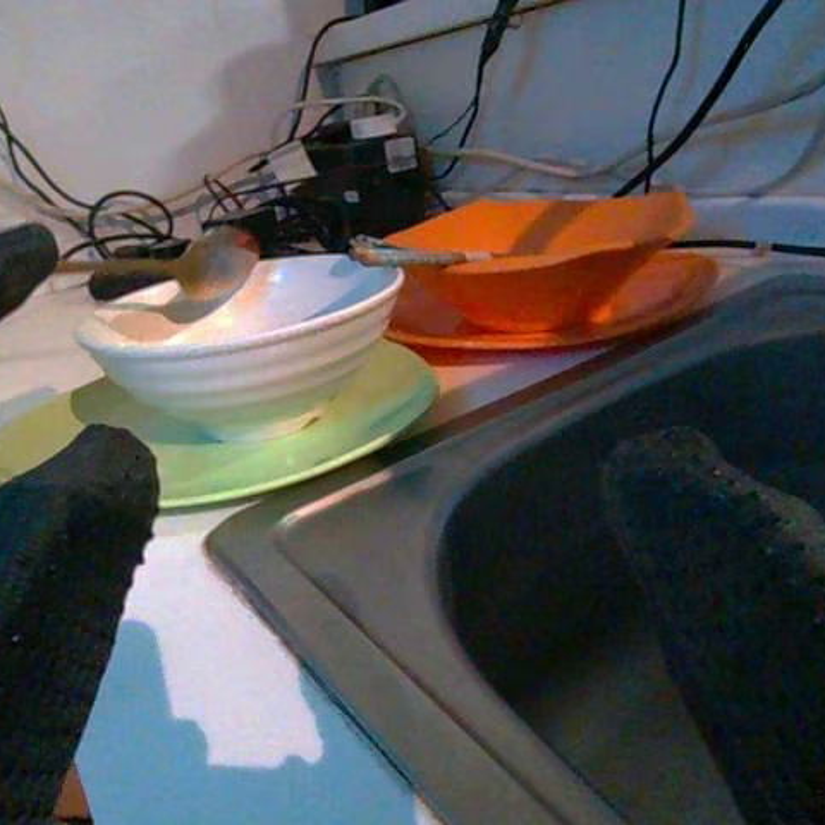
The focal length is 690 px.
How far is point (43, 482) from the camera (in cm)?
7.7
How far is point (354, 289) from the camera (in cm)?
37.1
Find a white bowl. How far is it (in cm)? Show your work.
Pixel: (256, 370)
Edge pixels: (118, 383), (388, 322)
Size in the image = sqrt((388 - 118)^2 + (383 - 322)^2) = 277 px
Physical size ≈ 12.0 cm
Depth = focal length * physical size / size in the image = 690 * 12.0 / 277 = 29.9 cm
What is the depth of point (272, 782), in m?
0.169
